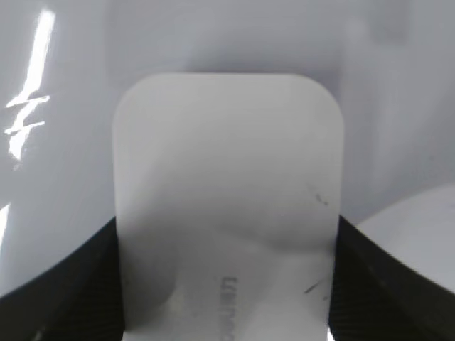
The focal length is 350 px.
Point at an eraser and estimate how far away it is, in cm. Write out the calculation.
Position in the image: (227, 199)
Opposite edges: (115, 207), (340, 207)
Size in pixels = 340 - 115 = 225 px
True size: about 6.1 cm
Distance = focal length * true size / size in pixels = 350 * 6.1 / 225 = 9.5 cm
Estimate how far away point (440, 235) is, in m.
0.124
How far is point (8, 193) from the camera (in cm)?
13.7
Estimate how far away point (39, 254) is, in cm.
14.5
